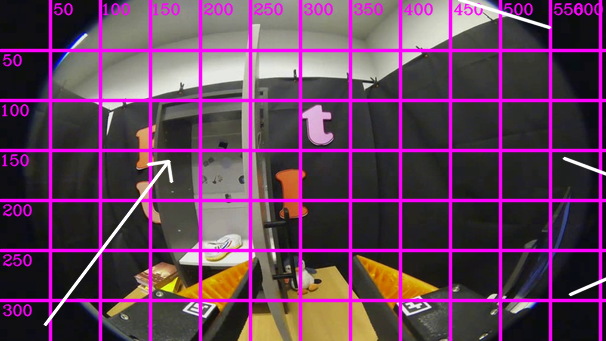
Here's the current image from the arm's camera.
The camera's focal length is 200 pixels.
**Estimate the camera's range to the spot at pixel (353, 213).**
104.4 centimeters

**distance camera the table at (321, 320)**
49.9 centimeters

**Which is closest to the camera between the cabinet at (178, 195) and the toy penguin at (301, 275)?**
The cabinet

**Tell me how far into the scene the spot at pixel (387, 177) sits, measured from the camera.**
106.2 centimeters

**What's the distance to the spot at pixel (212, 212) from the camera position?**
78.6 centimeters

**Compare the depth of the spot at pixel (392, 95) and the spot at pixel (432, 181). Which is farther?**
The spot at pixel (392, 95)

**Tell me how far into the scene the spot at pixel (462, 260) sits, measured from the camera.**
55.4 centimeters

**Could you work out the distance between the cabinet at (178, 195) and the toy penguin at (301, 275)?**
62.5 centimeters

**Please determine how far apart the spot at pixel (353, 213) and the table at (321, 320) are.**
68.3 centimeters

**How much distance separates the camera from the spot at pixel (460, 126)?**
60.9 centimeters

